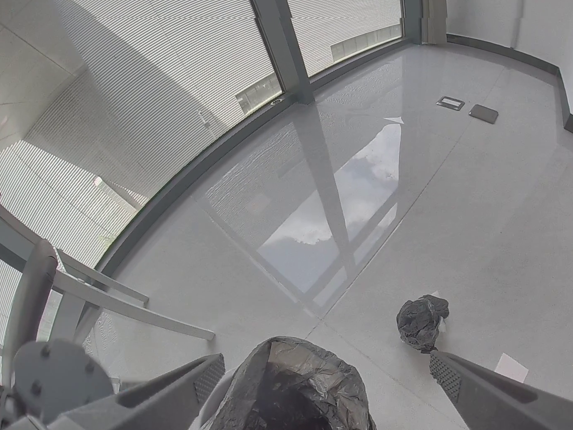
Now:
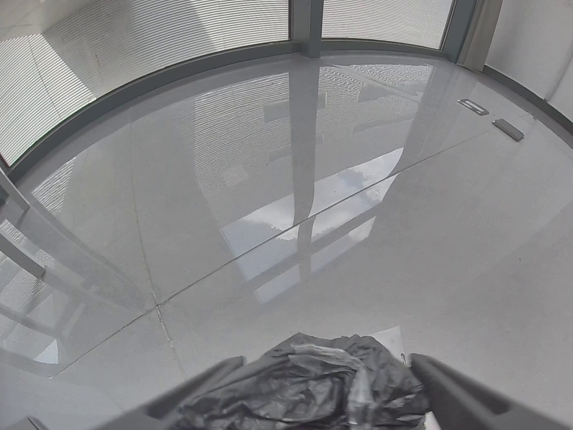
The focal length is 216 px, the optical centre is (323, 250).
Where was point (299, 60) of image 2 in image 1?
[299, 109]
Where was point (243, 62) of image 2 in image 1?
[259, 127]
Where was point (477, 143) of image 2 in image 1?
[460, 148]
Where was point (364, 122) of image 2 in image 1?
[380, 167]
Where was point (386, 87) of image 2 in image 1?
[381, 118]
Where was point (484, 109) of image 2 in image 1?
[460, 101]
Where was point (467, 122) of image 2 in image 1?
[449, 127]
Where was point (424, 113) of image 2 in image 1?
[417, 136]
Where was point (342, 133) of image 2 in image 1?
[371, 183]
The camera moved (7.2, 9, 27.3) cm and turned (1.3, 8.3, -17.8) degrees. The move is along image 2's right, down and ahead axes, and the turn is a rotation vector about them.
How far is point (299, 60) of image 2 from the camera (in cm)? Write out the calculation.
In image 1: (299, 109)
Lens distortion: too large to triangulate
Depth by eye ≈ 76.7 cm
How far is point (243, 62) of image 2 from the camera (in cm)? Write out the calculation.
In image 1: (259, 127)
Lens distortion: too large to triangulate
Depth by eye ≈ 71.2 cm
